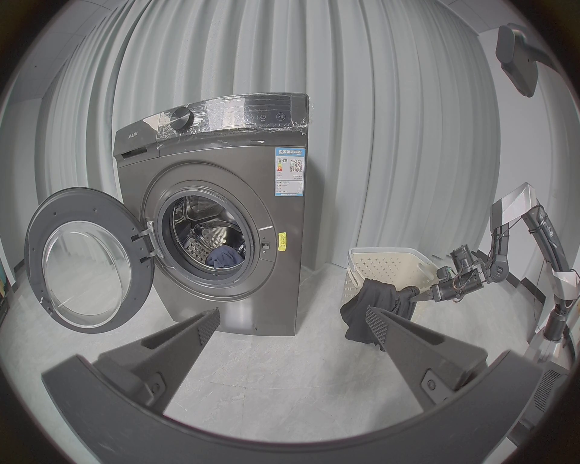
camera range to the surface at (298, 165):
33.1 cm.
closer to viewer the surface at (407, 232) vs the surface at (162, 283):
The surface at (162, 283).
the surface at (385, 339)/the surface at (163, 320) farther from lens:
The surface at (163, 320).
the surface at (385, 339) distance from the surface at (407, 232):
126.8 cm.
lens-to-surface at (175, 198) distance:
35.9 cm.
the surface at (268, 278) camera distance:
45.7 cm.
